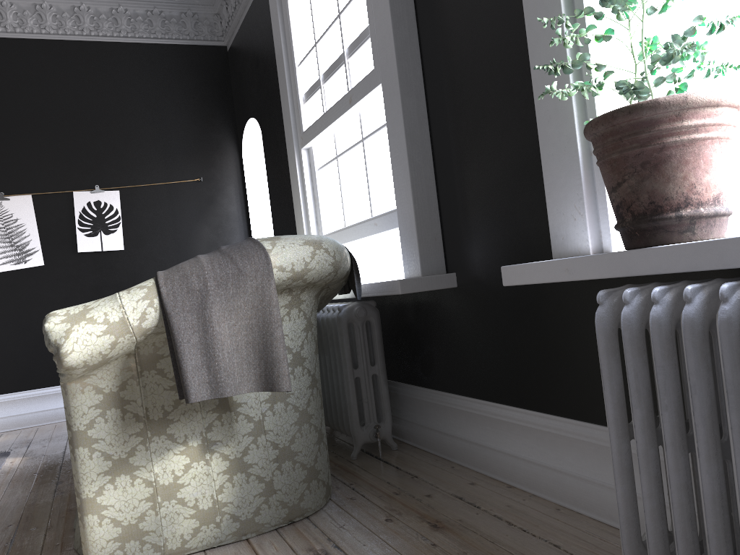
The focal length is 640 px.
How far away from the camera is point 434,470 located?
9.89 ft

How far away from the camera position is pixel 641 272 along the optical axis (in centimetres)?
159

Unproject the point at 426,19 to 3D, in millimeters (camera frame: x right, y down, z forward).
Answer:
(259, -1249, 2960)

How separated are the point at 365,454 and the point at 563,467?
133 cm

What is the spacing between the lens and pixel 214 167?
650cm

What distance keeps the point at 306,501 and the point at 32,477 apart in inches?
86.1

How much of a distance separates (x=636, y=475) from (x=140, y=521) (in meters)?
1.70

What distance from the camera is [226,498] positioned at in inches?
94.1

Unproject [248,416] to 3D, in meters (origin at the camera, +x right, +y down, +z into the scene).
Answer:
(-0.46, 0.48, 2.44)

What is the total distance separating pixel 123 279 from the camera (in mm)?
6116

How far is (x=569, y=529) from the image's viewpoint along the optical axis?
2.17m

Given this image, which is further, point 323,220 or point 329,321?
point 323,220

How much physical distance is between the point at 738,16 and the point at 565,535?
5.23 feet

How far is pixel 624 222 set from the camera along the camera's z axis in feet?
5.33

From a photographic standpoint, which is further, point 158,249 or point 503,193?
point 158,249

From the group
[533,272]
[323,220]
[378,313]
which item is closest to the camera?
[533,272]

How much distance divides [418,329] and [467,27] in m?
1.49

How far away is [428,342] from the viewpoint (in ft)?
10.8

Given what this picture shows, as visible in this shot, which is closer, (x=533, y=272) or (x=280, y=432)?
(x=533, y=272)

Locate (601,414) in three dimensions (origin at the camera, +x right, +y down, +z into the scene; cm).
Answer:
(79, 43, 220)

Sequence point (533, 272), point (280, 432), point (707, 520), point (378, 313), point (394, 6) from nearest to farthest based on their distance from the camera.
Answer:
point (707, 520), point (533, 272), point (280, 432), point (394, 6), point (378, 313)

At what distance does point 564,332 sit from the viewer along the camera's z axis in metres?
2.33

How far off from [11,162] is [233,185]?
1997 mm
